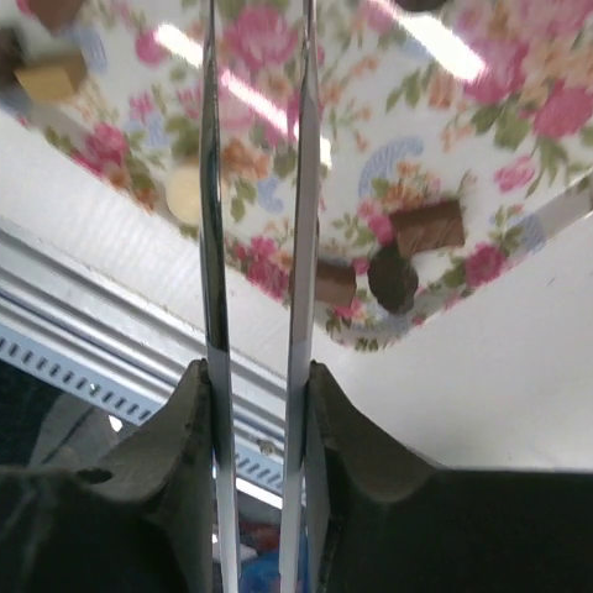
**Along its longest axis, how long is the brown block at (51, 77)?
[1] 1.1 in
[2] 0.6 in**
1

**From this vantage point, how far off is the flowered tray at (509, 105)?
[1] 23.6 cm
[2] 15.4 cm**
1

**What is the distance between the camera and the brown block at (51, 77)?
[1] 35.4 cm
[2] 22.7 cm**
2

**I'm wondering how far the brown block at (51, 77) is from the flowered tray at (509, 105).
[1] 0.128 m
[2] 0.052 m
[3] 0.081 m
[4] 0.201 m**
4

